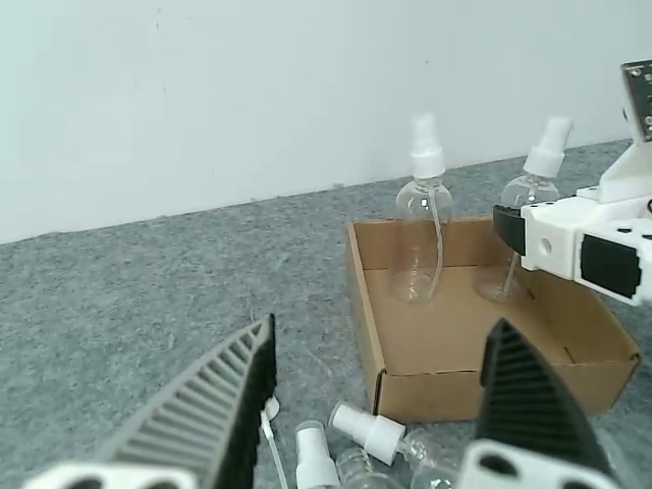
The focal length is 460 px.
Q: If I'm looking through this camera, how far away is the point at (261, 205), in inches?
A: That's 19.9 in.
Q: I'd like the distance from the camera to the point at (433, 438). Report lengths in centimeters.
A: Roughly 28.0 cm from the viewpoint.
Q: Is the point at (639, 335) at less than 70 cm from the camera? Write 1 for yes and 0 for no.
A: 1
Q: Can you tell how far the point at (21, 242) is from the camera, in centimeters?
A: The point at (21, 242) sits about 44.5 cm away.
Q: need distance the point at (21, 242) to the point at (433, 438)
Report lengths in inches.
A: My estimate is 16.2 in.
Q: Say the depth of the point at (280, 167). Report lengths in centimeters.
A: Somewhere near 50.3 cm.
